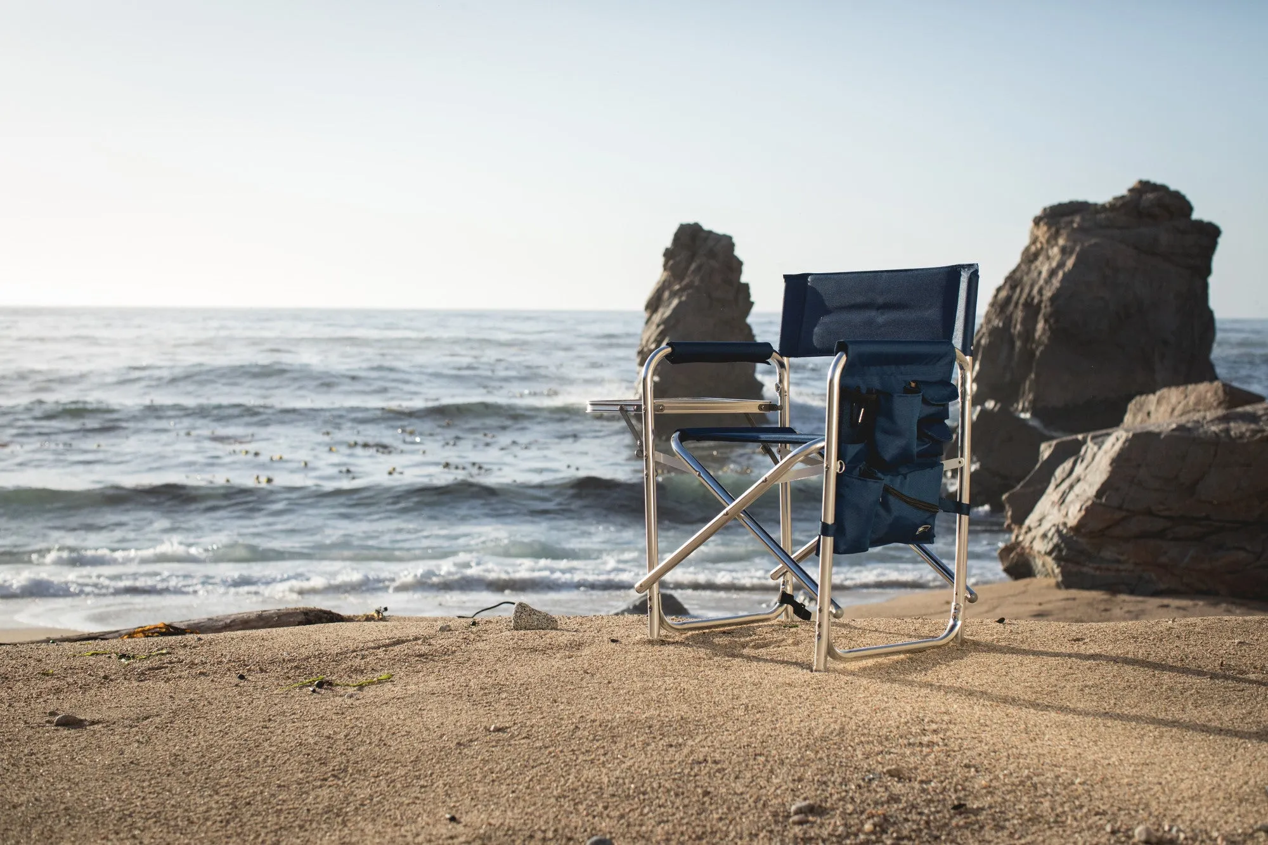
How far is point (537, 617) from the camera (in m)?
3.982
